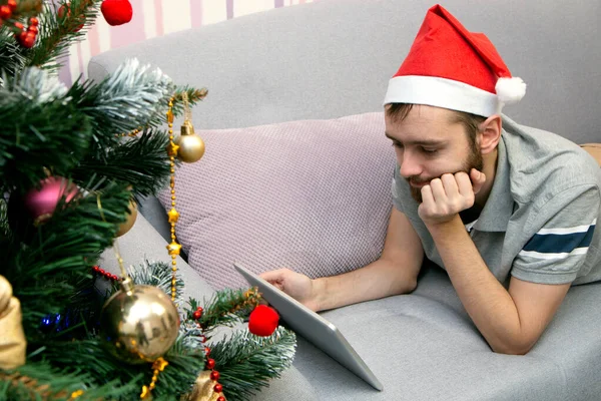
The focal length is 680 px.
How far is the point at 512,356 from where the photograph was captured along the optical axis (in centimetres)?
126

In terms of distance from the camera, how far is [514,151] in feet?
4.45

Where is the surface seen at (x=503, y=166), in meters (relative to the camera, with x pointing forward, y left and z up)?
(1.35, -0.41, 0.07)

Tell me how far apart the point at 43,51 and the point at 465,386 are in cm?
84

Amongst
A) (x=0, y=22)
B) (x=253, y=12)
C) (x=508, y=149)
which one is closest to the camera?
(x=0, y=22)

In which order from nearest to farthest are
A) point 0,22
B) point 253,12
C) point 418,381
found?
point 0,22 → point 418,381 → point 253,12

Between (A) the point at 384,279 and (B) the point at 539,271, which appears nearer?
(B) the point at 539,271

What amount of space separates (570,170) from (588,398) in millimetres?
433

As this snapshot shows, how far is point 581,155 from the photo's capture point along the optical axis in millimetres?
1324

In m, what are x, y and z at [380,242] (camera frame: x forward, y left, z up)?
(1.55, -0.18, -0.10)

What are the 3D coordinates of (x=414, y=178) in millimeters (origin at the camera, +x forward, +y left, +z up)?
(1315, -221, 42)

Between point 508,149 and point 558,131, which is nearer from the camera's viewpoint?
point 508,149

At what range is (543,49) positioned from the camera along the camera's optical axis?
6.77ft

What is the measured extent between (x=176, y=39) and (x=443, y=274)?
843 mm

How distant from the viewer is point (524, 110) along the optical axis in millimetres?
2018

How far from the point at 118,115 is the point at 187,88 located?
17 centimetres

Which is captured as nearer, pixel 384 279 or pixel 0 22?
pixel 0 22

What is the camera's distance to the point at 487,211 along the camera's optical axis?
1363 millimetres

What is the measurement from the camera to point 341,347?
1.04m

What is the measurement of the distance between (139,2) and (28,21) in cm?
105

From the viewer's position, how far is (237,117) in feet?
5.32

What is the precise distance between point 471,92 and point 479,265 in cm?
33

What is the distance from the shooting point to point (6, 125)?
1.74 ft
